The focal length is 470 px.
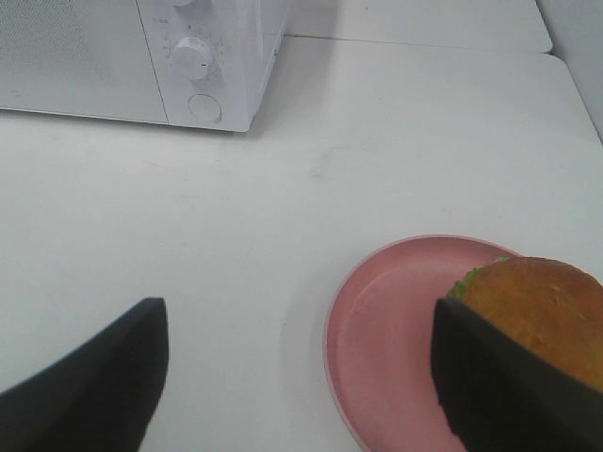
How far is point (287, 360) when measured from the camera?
36.3 cm

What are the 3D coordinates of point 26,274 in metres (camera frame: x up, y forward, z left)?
(-0.059, 0.417, 0.241)

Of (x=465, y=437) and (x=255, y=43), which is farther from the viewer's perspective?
(x=255, y=43)

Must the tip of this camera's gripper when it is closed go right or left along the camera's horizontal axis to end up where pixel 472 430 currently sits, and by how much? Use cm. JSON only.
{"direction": "right", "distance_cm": 3.5}

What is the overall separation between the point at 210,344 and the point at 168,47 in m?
0.285

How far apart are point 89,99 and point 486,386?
1.751 feet

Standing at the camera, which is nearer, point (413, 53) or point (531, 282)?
point (531, 282)

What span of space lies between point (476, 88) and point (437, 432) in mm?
440

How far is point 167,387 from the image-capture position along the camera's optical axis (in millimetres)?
350

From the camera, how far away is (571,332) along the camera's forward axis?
0.890 feet

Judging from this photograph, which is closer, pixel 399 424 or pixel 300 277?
pixel 399 424

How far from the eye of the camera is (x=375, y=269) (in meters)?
0.391

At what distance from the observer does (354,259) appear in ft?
1.398

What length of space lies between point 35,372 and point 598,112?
633 millimetres

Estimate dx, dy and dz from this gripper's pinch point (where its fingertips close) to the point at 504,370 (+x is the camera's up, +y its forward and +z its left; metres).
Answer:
(0.002, -0.034, -0.037)

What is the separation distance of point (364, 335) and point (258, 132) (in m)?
0.284

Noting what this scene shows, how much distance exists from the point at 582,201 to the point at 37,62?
0.578 m

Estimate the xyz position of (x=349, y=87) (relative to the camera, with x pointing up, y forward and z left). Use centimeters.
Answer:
(15.7, 61.2, -6.2)

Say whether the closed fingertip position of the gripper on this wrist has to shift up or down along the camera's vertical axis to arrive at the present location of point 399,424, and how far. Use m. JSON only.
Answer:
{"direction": "down", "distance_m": 0.116}

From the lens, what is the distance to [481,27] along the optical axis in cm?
71.0

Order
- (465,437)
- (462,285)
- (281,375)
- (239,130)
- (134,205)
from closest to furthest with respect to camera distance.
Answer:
(465,437)
(462,285)
(281,375)
(134,205)
(239,130)

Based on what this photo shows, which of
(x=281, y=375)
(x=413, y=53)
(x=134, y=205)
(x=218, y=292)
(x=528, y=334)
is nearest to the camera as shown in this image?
(x=528, y=334)

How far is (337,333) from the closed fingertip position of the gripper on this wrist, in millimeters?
251

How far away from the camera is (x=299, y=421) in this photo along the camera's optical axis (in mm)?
333

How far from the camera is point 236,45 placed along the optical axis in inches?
17.65

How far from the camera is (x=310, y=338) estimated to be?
0.375 m

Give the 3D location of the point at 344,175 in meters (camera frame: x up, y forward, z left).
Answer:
(0.034, 0.501, -0.046)
